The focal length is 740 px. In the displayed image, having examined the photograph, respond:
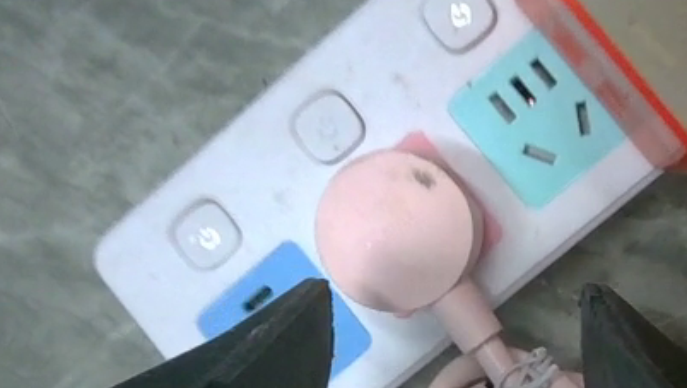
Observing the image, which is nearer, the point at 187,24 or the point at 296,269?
the point at 296,269

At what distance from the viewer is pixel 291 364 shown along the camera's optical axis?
0.121m

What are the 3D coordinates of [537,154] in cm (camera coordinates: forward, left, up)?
(17.1, -4.6, 0.9)

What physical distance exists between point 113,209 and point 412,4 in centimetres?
11.6

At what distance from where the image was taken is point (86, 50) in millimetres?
241

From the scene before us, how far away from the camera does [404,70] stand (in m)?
0.181

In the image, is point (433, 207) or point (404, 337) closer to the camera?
point (433, 207)

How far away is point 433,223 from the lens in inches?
6.34

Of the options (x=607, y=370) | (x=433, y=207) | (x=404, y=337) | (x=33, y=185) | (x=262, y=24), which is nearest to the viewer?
(x=607, y=370)

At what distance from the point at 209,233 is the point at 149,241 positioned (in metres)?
0.016

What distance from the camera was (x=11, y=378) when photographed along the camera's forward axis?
252 millimetres

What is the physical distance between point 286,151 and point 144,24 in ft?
0.245

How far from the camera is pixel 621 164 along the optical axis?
0.166m

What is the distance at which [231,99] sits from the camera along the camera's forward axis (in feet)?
0.747

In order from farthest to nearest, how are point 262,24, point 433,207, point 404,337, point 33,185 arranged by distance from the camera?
point 33,185
point 262,24
point 404,337
point 433,207

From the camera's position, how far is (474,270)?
17.6 centimetres

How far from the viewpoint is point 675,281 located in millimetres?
190

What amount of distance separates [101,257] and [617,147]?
0.134 metres

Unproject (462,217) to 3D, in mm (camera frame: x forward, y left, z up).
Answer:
(160, -26, -5)

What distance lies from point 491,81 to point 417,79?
0.059ft

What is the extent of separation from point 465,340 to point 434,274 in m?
0.017

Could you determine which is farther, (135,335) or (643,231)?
(135,335)

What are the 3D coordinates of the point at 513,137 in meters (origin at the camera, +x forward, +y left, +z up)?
(0.173, -0.041, 0.013)
